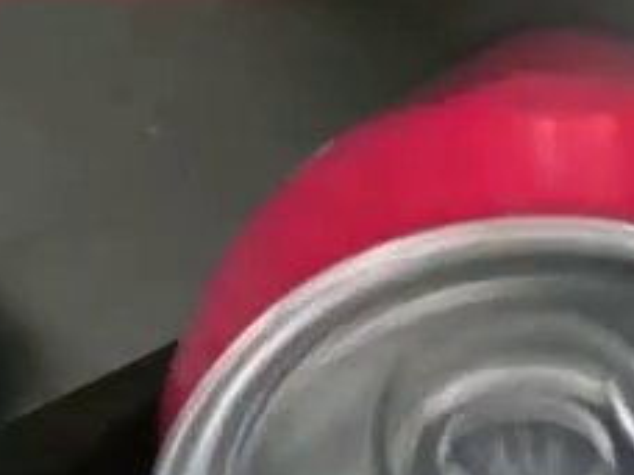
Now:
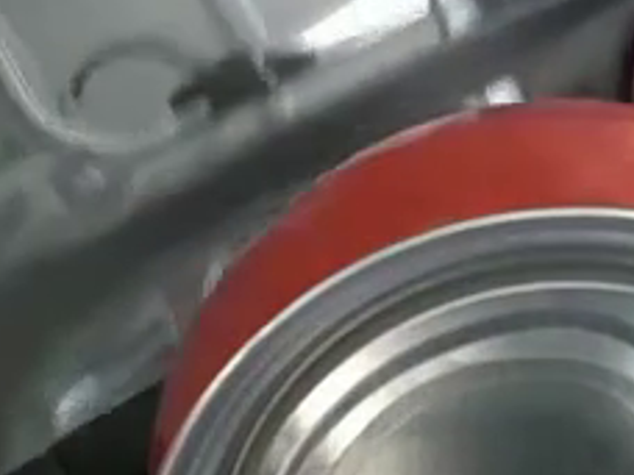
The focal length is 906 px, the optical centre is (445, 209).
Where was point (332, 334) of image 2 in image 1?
moved
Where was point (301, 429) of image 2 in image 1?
moved
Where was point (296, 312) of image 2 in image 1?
moved
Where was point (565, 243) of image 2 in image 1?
moved
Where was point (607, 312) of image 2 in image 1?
moved
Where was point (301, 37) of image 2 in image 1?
out of view
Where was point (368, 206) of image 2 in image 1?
moved
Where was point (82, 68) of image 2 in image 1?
out of view
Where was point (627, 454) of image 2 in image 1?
moved
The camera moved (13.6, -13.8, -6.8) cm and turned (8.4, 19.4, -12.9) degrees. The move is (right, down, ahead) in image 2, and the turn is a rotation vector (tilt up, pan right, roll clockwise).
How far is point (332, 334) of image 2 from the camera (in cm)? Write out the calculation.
In image 1: it moved, so can't triangulate
Depth by eye ≈ 6.3 cm
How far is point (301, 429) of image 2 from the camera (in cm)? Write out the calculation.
In image 1: it moved, so can't triangulate
Depth by eye ≈ 6.4 cm
